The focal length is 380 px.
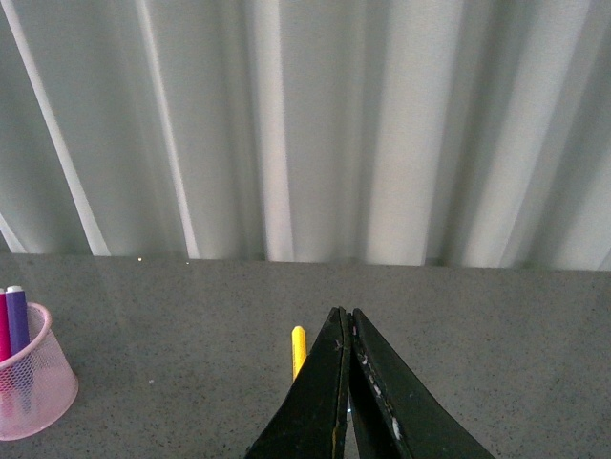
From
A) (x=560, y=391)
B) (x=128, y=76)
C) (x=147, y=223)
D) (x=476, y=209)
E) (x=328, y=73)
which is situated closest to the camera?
(x=560, y=391)

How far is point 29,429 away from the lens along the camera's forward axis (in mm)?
360

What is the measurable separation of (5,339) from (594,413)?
0.581 m

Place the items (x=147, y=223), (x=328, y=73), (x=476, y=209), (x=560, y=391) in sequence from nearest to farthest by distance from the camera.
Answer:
(x=560, y=391)
(x=328, y=73)
(x=476, y=209)
(x=147, y=223)

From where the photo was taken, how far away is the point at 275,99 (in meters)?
0.468

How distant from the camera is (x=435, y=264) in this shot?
0.648 metres

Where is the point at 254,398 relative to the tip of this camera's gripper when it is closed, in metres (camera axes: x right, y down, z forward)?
(-0.062, 0.149, 0.296)

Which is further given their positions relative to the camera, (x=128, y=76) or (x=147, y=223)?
(x=147, y=223)

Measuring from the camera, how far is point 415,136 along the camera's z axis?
48.7 centimetres

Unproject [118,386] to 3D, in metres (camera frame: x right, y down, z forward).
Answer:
(-0.204, 0.166, 0.410)

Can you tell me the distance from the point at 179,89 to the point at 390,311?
400mm

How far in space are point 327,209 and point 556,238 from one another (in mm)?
369

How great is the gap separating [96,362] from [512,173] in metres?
0.577

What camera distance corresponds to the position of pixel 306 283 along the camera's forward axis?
1.860ft

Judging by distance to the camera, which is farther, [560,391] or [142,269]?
[142,269]

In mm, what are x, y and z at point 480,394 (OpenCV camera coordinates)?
(185, 170, 400)

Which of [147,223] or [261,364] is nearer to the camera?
[261,364]

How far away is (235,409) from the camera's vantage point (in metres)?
0.385

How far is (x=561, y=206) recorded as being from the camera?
1.905 ft

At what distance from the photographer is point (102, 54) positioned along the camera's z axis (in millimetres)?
493

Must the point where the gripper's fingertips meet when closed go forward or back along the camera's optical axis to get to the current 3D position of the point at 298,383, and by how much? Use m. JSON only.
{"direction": "back", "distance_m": 0.030}

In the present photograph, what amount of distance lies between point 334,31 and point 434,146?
0.189 m

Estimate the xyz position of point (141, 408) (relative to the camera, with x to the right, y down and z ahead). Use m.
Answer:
(-0.169, 0.179, 0.387)

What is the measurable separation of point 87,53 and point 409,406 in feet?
1.889

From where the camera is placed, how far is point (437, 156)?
1.638 ft

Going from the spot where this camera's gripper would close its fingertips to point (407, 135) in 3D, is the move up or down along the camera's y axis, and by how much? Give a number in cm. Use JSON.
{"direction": "up", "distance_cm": 15.1}

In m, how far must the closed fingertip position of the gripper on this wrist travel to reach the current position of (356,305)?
0.434
